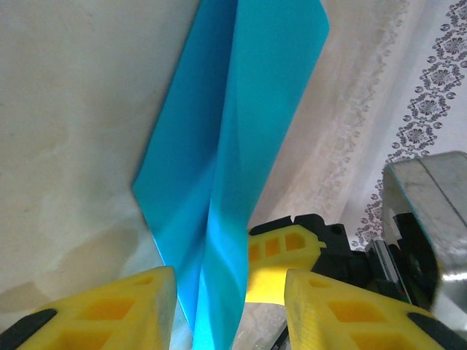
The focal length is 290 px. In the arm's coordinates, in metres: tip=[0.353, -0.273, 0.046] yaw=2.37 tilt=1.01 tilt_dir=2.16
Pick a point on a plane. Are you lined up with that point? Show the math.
Plane: at (233, 145)
Where the gripper would land, going straight down: (169, 246)
Error right in the image: about 0.036 m
Error up in the image: about 0.026 m
Image right, in the arm's axes = (cos(yaw), sin(yaw)) = (cos(2.37), sin(2.37)) = (-0.717, 0.697)
Image up, in the arm's axes = (-sin(yaw), cos(yaw)) = (-0.697, -0.717)
Move = error right * image right + error up * image up = 0.036 * (-0.717, 0.697) + 0.026 * (-0.697, -0.717) = (-0.044, 0.006) m
Target = tip + move = (0.353, -0.273) + (-0.044, 0.006) = (0.309, -0.267) m
Length of the move = sqrt((-0.044)^2 + 0.006^2) = 0.044 m
Lined up (within 0.02 m)? 0.044 >= 0.02, so no
